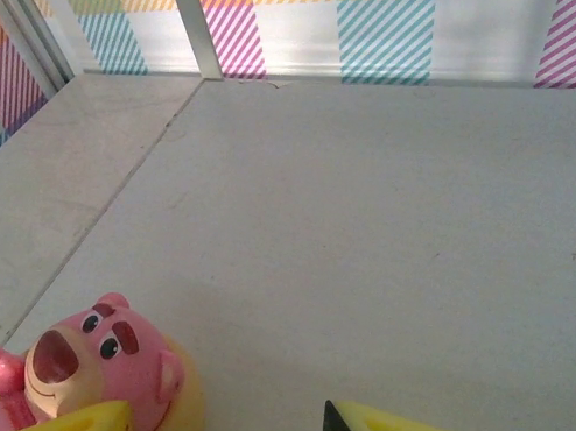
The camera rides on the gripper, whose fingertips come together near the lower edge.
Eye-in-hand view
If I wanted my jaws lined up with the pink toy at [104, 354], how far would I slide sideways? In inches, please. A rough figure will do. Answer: Approximately 1 in left.
